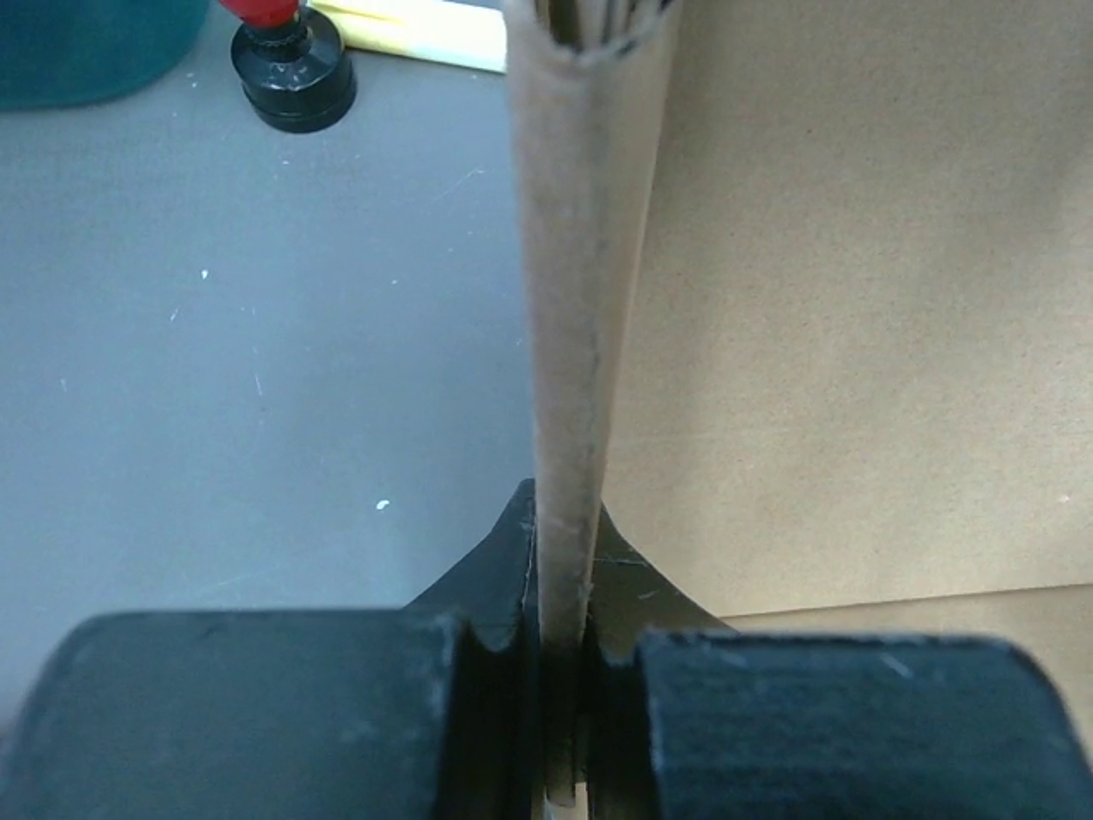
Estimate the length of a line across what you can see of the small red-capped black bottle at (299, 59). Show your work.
Actual span ≈ 3.8 cm
Opposite edges: (237, 71), (345, 52)
Span in the image = sqrt((345 - 237)^2 + (71 - 52)^2) = 110 px
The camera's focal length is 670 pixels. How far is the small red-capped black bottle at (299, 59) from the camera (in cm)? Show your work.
Depth = focal length * actual span / span in the image = 670 * 3.8 / 110 = 23.1 cm
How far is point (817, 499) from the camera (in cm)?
19.1
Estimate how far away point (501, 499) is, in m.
0.213
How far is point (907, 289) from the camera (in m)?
0.160
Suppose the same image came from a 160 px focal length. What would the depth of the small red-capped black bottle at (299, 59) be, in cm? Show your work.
Depth = focal length * actual span / span in the image = 160 * 3.8 / 110 = 5.5 cm
